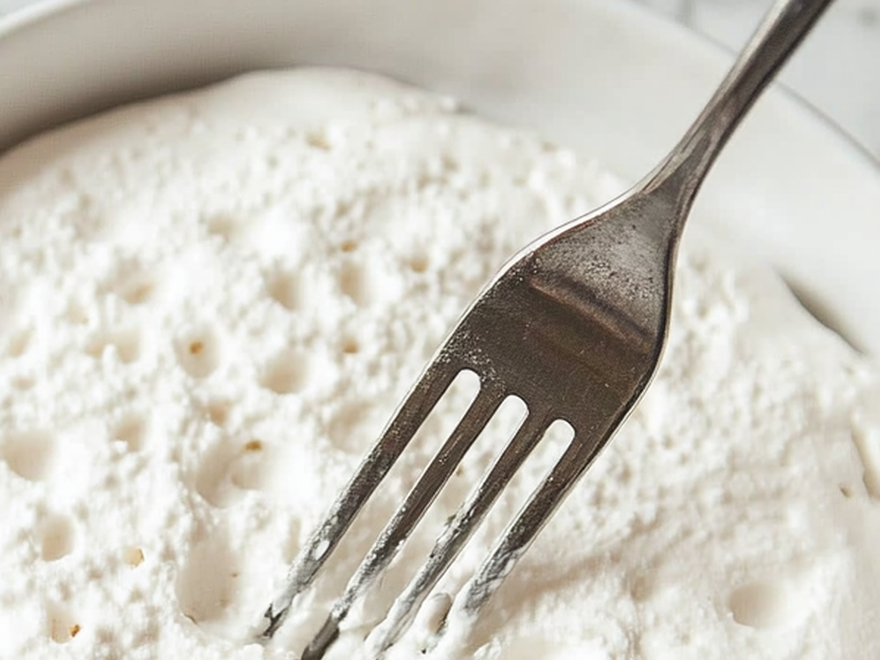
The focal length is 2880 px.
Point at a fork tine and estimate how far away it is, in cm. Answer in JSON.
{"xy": [369, 478], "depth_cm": 40.3}
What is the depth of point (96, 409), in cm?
41.9
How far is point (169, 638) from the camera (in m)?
0.406
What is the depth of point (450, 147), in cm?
44.4
